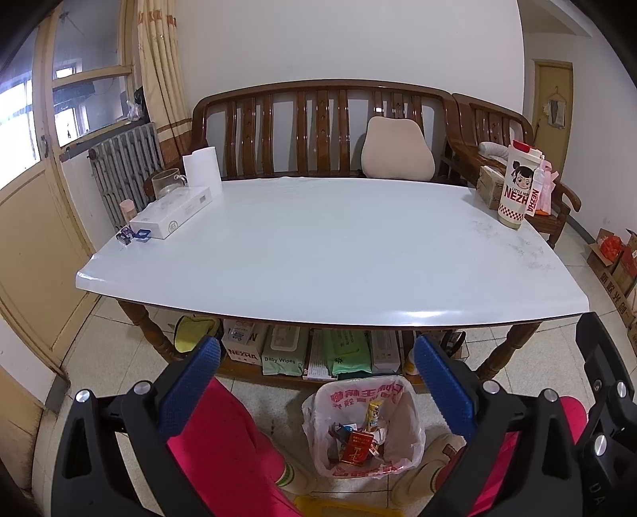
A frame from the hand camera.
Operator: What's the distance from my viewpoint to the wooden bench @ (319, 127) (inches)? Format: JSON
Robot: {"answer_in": 50.1}
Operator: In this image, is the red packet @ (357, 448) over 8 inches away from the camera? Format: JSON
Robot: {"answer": true}
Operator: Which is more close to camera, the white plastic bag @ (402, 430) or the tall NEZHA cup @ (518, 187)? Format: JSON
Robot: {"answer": "tall NEZHA cup"}
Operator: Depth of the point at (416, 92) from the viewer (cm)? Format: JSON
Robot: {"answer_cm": 111.3}
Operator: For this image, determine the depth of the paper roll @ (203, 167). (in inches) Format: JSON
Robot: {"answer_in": 21.2}
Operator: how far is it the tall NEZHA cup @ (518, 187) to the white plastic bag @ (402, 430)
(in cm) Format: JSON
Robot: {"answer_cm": 58.8}
